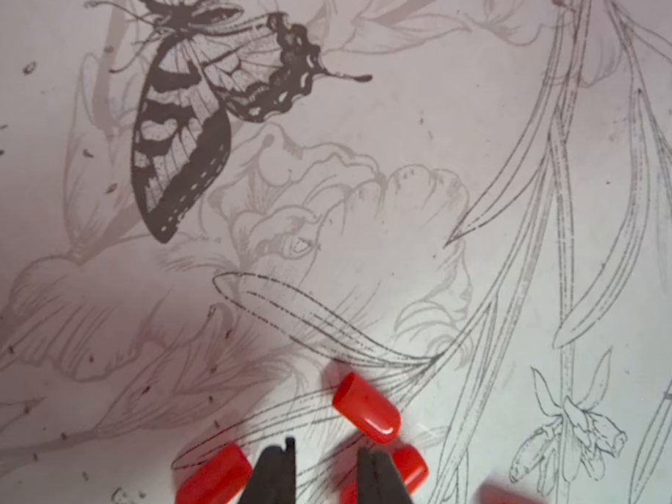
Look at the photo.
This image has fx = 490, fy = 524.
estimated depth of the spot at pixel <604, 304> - 15.2 cm
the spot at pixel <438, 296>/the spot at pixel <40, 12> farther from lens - the spot at pixel <438, 296>
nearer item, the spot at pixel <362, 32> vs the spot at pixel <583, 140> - the spot at pixel <362, 32>
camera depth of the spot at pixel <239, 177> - 11.9 cm
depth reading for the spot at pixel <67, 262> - 11.0 cm
